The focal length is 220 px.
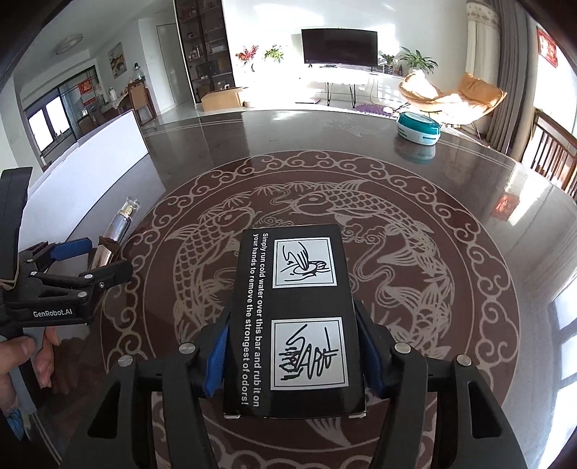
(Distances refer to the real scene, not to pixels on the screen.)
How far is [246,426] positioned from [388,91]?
276.9cm

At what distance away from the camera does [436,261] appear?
145 mm

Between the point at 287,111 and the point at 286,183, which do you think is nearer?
the point at 286,183

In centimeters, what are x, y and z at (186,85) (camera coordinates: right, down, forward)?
(-210.0, -319.6, 314.1)

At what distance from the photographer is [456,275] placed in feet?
0.441

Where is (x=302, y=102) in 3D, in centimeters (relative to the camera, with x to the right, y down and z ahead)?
(11.3, -168.5, 219.6)

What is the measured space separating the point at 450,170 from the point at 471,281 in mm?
173

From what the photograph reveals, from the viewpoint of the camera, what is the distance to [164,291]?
0.485 feet

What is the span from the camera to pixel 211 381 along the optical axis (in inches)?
2.64

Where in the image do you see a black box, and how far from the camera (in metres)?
(296, 318), 0.094 metres

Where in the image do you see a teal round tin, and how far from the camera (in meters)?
(418, 128), 0.254 meters

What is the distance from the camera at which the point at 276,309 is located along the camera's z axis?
98mm

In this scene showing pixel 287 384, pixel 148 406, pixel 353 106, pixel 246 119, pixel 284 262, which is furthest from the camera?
pixel 353 106

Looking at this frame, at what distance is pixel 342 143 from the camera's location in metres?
0.274

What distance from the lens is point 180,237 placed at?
18.3cm

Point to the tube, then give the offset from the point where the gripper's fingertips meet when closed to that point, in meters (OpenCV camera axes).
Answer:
(121, 224), offset (-0.177, -0.060, 0.048)

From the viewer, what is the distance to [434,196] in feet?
0.630

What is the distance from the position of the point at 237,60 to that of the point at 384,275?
10.799ft

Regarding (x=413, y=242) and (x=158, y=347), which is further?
(x=413, y=242)

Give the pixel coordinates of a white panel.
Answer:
(101, 159)

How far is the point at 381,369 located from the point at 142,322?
158 mm
